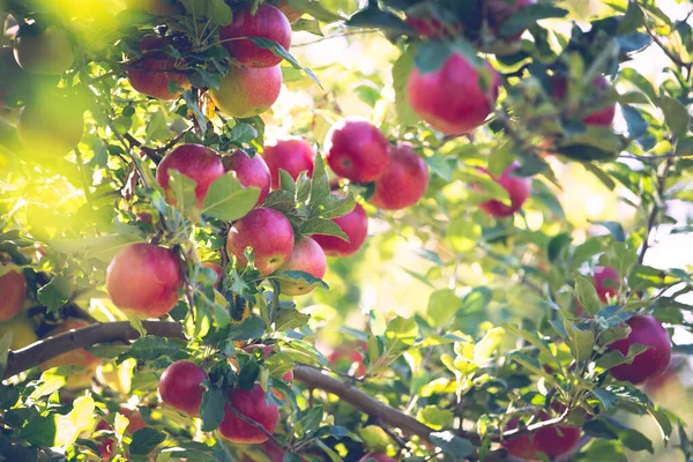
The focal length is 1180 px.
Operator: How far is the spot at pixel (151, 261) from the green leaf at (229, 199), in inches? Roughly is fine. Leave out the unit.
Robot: 4
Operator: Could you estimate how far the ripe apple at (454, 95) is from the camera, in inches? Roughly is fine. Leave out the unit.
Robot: 42
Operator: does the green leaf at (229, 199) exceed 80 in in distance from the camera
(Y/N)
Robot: N
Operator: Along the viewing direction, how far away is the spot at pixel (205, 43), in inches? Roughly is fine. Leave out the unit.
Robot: 48
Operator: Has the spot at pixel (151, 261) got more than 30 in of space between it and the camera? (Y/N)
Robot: Y
